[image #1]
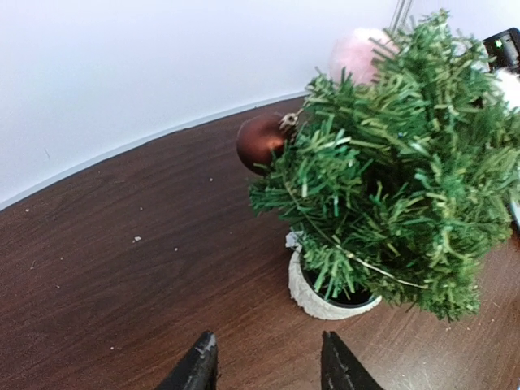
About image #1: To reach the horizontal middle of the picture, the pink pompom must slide left.
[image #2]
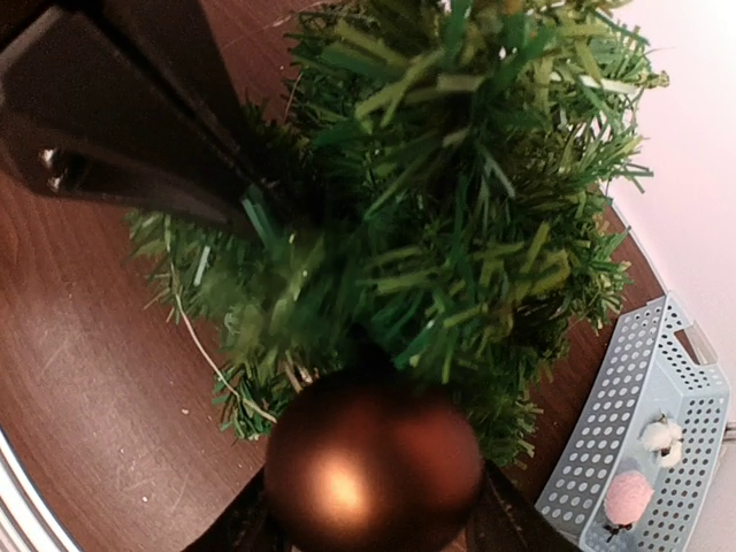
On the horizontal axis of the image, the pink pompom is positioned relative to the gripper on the right.
